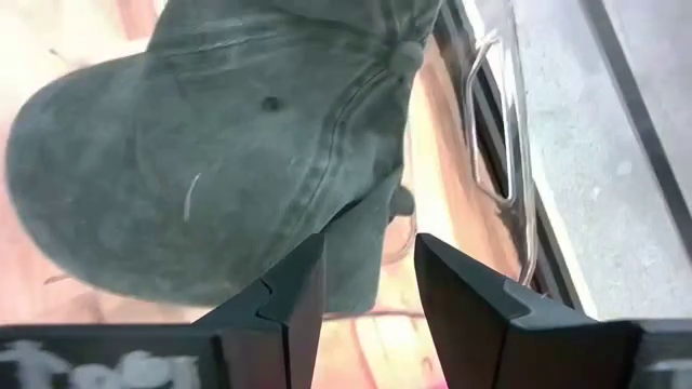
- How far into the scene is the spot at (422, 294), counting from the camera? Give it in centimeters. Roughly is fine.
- 10 cm.
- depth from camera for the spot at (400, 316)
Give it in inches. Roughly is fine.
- 9 in.
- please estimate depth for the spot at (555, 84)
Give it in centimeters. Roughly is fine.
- 121 cm.
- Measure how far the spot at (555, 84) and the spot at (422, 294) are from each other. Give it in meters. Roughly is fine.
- 1.38 m.
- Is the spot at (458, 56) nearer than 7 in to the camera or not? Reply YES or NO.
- NO.
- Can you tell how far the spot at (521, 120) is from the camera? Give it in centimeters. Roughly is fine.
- 25 cm.
